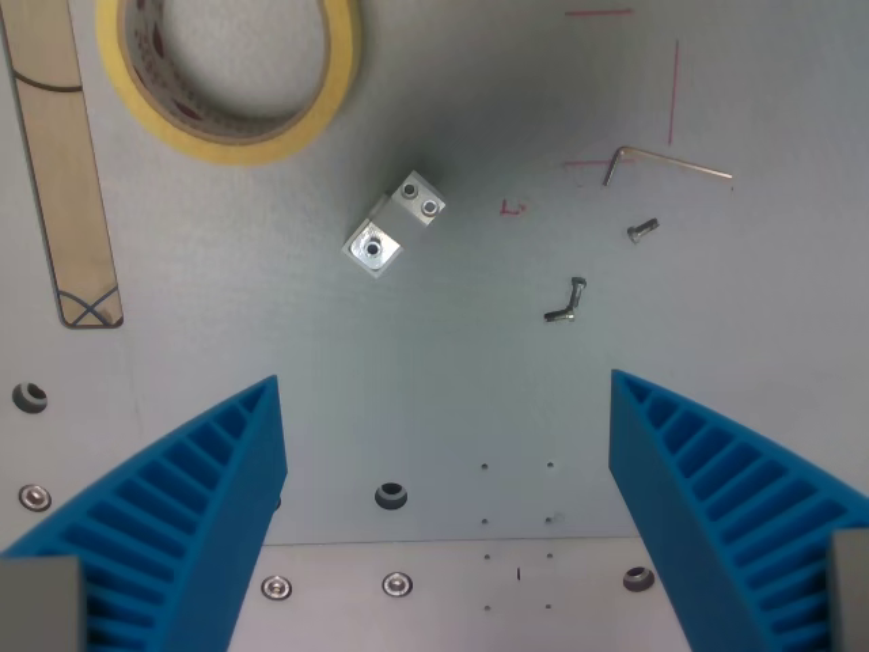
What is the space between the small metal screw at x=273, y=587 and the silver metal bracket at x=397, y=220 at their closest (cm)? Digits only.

20.3

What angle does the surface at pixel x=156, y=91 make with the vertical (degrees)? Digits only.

2

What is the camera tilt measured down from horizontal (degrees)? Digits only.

67

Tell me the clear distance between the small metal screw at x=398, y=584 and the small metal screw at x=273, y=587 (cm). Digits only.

5.2

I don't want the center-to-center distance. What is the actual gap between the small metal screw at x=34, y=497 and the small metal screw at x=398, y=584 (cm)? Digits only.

19.1

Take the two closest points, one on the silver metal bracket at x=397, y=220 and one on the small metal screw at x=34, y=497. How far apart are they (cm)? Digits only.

22.6

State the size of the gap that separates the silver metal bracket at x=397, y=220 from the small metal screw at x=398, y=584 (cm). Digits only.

19.2

